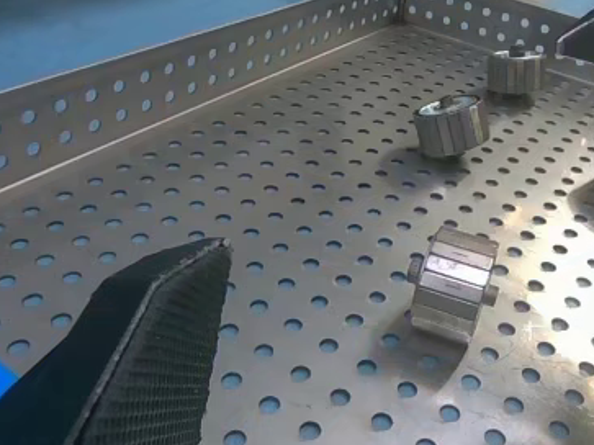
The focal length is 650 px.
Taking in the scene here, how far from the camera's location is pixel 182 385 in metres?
0.09

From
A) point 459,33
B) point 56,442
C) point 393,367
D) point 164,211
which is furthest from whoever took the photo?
point 459,33

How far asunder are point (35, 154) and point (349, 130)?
151mm

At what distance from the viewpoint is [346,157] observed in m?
0.32

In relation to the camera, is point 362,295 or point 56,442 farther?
point 362,295

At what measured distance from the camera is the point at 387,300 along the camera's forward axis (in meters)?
0.24

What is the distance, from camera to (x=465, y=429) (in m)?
0.19

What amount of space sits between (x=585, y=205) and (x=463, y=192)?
0.06 meters

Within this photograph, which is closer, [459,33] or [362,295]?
[362,295]

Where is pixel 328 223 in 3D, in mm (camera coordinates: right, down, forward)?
(14, 1, 276)

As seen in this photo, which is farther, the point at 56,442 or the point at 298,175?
the point at 298,175

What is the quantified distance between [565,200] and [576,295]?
6.9 centimetres

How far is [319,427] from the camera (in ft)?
0.63

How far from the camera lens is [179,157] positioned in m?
0.32

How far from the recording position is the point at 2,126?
27.6 centimetres

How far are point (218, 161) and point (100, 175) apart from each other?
5.3 centimetres

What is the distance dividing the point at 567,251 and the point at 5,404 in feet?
0.80

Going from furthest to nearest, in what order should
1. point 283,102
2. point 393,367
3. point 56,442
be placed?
point 283,102 > point 393,367 > point 56,442

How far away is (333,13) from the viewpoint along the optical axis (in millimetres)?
416

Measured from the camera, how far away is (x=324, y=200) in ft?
0.95

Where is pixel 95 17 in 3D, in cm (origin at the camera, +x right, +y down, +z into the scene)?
(-13.0, -13.4, 43.4)

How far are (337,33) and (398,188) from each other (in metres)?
0.17

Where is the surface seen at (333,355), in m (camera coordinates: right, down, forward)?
(0.012, 0.044, 0.216)
